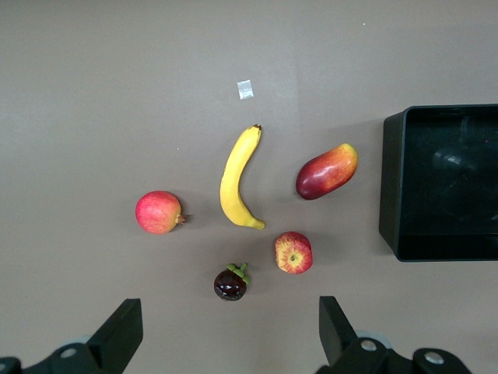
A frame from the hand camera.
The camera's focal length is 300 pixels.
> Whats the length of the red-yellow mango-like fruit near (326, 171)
about 11.3 centimetres
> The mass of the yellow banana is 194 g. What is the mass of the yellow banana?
194 g
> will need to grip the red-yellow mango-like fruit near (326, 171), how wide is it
about 6.1 centimetres
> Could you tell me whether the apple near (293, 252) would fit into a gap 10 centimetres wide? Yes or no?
yes
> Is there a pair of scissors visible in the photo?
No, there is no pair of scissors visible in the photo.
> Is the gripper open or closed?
It is open.
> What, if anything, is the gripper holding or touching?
The gripper is not holding or touching any object.
